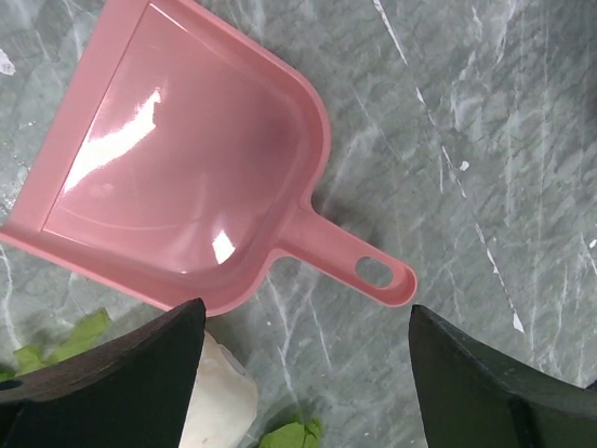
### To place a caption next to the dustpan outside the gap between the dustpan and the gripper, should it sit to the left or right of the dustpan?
left

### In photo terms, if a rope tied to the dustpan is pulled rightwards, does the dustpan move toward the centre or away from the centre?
toward the centre

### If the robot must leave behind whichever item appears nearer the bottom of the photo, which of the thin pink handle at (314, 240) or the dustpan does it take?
the dustpan

